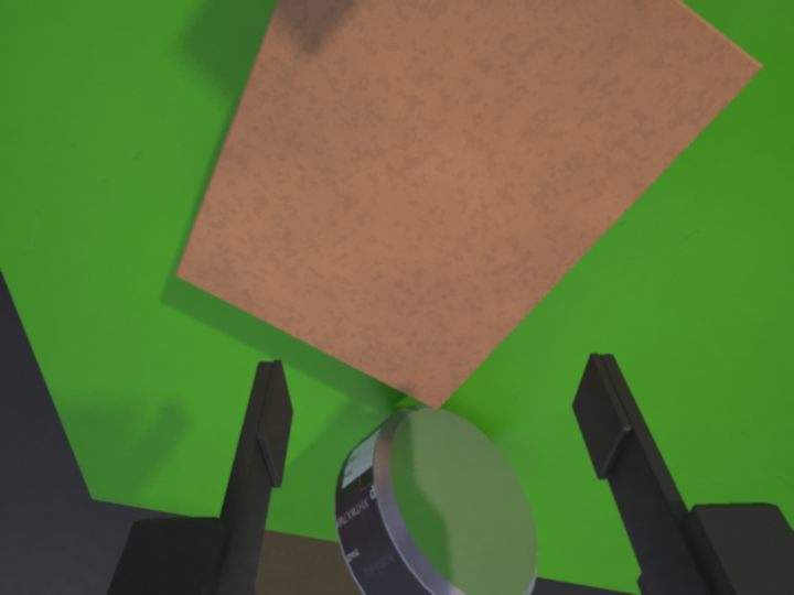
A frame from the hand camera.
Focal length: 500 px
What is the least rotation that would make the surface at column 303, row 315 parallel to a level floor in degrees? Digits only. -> 0
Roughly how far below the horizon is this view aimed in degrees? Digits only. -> 56
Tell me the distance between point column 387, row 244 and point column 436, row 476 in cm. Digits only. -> 9
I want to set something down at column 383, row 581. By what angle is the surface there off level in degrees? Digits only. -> 32
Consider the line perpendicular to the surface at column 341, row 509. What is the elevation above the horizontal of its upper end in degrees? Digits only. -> 21
